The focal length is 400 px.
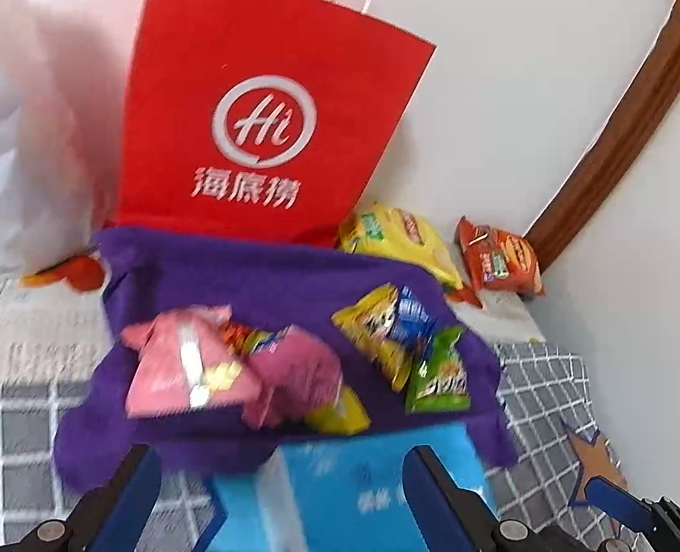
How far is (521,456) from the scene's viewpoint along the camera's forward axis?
1.172 ft

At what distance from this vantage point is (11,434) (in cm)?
17.6

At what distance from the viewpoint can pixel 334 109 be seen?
1.046 feet

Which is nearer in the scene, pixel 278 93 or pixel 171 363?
pixel 171 363

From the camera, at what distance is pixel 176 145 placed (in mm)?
295

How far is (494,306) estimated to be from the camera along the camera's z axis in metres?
0.575

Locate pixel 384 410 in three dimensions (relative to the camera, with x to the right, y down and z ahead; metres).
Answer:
(0.041, 0.115, 0.329)

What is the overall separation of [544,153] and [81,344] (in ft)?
2.235

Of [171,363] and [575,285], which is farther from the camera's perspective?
[575,285]

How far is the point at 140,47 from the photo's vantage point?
22.5 centimetres

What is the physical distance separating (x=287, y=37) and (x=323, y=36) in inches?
1.11

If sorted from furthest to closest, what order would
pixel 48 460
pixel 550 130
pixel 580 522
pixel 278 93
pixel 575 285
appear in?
pixel 575 285, pixel 550 130, pixel 580 522, pixel 278 93, pixel 48 460

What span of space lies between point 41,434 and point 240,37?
0.311m

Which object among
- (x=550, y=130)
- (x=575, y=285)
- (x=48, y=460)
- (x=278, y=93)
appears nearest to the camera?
(x=48, y=460)

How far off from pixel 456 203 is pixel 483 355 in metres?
0.299

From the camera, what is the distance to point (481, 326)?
511mm

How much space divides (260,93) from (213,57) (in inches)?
1.92

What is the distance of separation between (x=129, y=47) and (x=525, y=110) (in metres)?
0.507

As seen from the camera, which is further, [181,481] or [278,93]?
[278,93]

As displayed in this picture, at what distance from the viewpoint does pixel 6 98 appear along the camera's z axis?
0.169 metres

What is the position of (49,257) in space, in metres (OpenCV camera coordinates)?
(-0.254, -0.027, 0.286)

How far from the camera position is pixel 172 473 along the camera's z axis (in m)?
0.214

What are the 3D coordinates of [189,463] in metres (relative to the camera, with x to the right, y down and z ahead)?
(-0.090, 0.113, 0.209)
